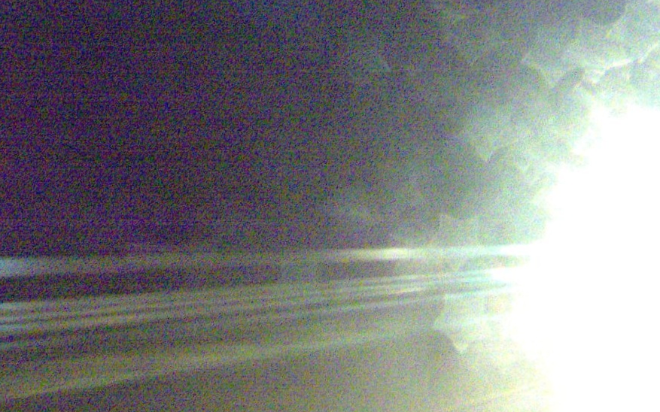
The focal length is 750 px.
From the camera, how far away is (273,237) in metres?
15.6

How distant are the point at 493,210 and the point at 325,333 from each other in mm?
14279

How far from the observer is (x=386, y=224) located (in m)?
20.7

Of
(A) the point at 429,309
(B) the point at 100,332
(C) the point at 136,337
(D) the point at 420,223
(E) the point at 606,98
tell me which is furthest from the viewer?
(E) the point at 606,98

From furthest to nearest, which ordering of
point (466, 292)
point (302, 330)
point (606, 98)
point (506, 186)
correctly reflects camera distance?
point (606, 98) > point (506, 186) > point (466, 292) > point (302, 330)

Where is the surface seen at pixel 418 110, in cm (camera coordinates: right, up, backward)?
(250, 268, -2244)

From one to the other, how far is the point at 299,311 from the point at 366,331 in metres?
0.93

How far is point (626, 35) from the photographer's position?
105 ft

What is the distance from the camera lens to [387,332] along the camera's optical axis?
1044cm

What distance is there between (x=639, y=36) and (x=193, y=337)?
2759cm

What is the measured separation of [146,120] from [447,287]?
6.22m

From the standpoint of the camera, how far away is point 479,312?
41.7 ft

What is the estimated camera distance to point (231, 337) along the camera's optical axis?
8.90m

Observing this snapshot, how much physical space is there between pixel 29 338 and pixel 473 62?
15.8 meters

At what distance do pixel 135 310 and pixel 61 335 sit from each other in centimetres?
82

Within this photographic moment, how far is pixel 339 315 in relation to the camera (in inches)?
443

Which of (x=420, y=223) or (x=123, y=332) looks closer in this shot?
(x=123, y=332)

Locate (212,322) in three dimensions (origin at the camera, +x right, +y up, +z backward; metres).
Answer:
(-1.44, -1.39, -9.07)

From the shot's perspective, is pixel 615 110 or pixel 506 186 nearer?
pixel 506 186

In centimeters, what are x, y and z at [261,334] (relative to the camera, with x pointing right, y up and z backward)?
(-86, -154, -923)

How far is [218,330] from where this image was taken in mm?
9330

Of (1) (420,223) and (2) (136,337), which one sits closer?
(2) (136,337)

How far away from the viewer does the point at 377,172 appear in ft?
69.0
